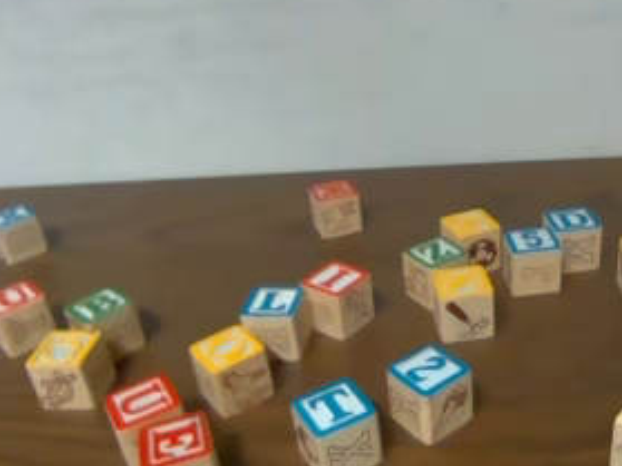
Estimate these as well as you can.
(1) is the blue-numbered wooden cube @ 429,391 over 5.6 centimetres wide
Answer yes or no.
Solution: no
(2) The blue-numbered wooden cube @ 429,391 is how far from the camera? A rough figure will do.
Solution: ~33 centimetres
